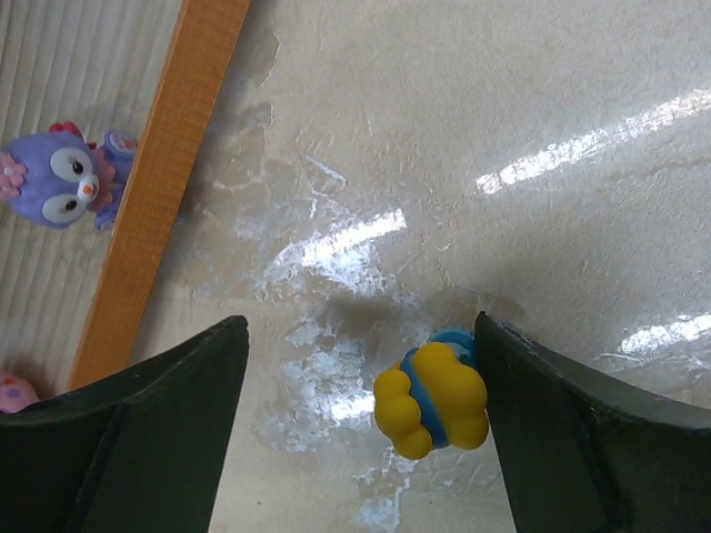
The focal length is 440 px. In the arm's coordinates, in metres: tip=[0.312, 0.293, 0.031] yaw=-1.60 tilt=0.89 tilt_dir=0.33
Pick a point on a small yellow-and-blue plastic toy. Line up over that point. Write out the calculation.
Small yellow-and-blue plastic toy: at (430, 396)
Spot straight below the gripper: (379, 318)
Error right in the picture: about 0.031 m
Error up in the picture: about -0.012 m
Picture right, in the arm's axes = (cos(yaw), sin(yaw)) = (cos(-1.60), sin(-1.60)) = (-0.029, -1.000)
Picture up, in the arm's axes = (-sin(yaw), cos(yaw)) = (1.000, -0.029)
Move = error right * picture right + error up * picture up = 0.031 * (-0.029, -1.000) + (-0.012) * (1.000, -0.029) = (-0.013, -0.031) m
Target = tip + move = (0.312, 0.293) + (-0.013, -0.031) = (0.299, 0.262) m
Distance to move = sqrt((-0.013)^2 + (-0.031)^2) = 0.034 m
Lined up already (within 0.02 m)? 0.034 >= 0.02, so no
